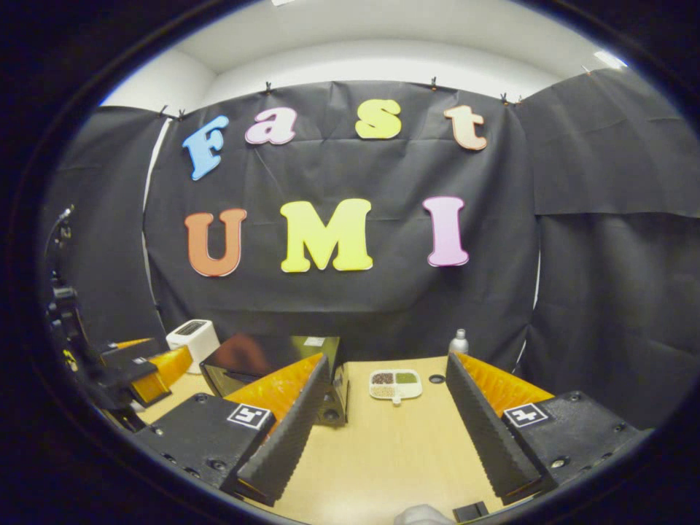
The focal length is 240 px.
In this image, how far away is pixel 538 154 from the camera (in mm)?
660

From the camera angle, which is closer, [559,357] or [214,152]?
[559,357]

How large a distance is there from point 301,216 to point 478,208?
26.66 inches

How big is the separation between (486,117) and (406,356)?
4.237ft

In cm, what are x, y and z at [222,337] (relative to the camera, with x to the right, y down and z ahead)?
(-58.4, 36.4, 87.8)

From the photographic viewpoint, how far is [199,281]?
2.819 feet

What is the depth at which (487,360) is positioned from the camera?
32.78 inches

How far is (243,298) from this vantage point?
0.86 m

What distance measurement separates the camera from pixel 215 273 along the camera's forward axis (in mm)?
850

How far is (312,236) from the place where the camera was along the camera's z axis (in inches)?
33.61

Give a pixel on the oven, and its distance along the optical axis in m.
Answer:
(246, 358), 0.491 m

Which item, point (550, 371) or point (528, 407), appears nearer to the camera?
point (528, 407)

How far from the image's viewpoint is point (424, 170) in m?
0.80

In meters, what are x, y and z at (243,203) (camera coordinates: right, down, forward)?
(-0.424, -0.260, 0.818)

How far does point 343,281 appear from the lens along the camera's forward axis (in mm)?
856

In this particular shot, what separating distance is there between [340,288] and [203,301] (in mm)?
627

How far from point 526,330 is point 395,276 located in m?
0.69

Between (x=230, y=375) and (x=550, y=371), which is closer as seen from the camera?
(x=230, y=375)
